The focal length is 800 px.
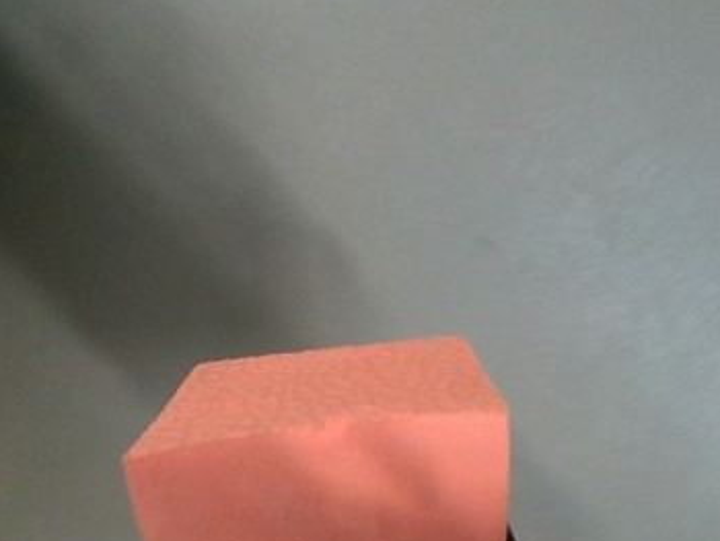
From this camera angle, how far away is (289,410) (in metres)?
0.133

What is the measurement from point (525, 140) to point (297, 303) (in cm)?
9.7

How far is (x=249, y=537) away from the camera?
123mm

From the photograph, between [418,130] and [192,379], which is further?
[418,130]

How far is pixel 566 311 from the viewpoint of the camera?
279 millimetres

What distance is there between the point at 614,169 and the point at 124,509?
0.694 feet

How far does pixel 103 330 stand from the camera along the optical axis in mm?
283

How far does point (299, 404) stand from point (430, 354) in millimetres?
37

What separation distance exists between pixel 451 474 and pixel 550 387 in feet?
0.558

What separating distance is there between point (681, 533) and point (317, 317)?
0.156 m

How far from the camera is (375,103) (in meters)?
0.269

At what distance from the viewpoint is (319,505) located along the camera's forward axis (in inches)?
4.84

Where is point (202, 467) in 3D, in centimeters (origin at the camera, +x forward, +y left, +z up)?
(12.3, 2.4, -3.0)

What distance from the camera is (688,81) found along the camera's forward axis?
266mm

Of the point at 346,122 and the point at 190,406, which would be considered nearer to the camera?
the point at 190,406

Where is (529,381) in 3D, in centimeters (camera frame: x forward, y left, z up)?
(28.3, -6.1, -3.9)

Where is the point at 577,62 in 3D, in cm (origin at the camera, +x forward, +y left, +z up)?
(26.5, -7.4, 7.1)

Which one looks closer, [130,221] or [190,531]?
[190,531]

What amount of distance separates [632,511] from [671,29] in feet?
0.566

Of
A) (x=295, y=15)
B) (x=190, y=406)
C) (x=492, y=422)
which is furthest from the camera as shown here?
(x=295, y=15)

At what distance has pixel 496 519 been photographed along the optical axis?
0.124 metres

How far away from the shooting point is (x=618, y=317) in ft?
0.914

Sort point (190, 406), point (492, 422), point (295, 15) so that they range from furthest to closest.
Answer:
point (295, 15)
point (190, 406)
point (492, 422)
